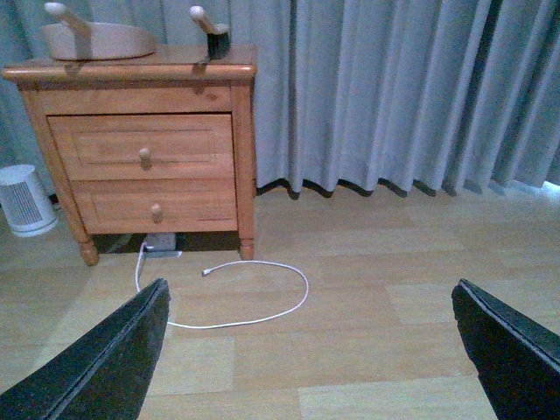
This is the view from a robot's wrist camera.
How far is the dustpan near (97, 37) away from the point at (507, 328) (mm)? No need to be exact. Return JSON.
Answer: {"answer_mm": 823}
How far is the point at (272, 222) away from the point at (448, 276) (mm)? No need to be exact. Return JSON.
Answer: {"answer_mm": 533}
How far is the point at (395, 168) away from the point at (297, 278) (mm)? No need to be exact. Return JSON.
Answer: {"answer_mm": 464}
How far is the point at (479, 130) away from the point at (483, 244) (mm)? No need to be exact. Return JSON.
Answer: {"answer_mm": 340}
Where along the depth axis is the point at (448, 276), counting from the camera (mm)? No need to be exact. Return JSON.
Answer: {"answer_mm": 925}
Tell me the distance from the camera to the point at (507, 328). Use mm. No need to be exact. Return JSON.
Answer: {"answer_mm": 78}
